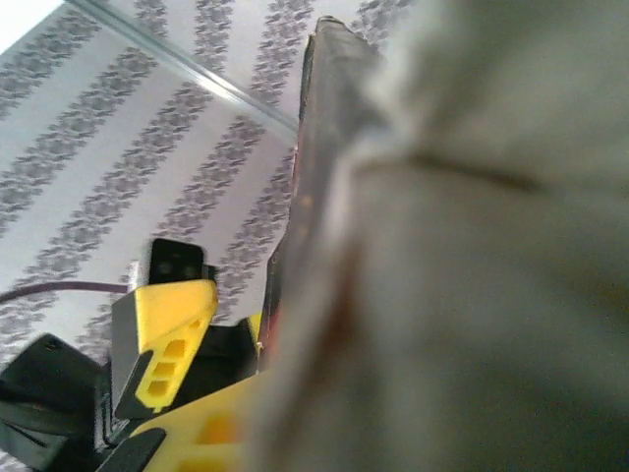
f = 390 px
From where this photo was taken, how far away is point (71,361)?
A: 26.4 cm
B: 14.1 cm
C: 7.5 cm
A
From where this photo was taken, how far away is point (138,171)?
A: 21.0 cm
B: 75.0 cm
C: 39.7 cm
B
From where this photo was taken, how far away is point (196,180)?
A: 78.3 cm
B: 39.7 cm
A
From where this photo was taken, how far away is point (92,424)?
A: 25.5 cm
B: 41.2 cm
A
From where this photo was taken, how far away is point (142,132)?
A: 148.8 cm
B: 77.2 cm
B
